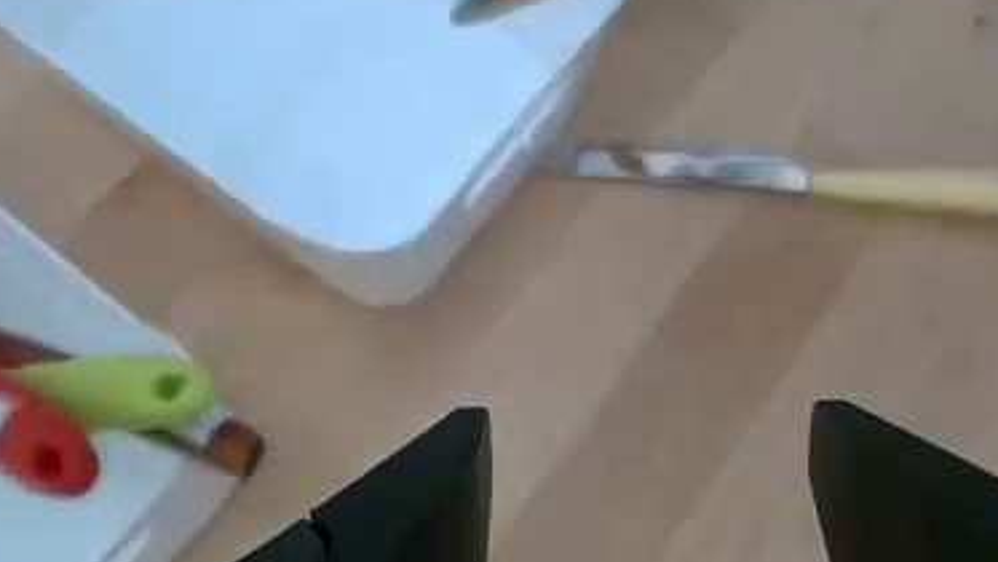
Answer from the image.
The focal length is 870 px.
(1) How long is a straight line from the fingertips to the yellow handle at pixel column 980, row 194 (m)? Answer in JSON.
Solution: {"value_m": 0.276}
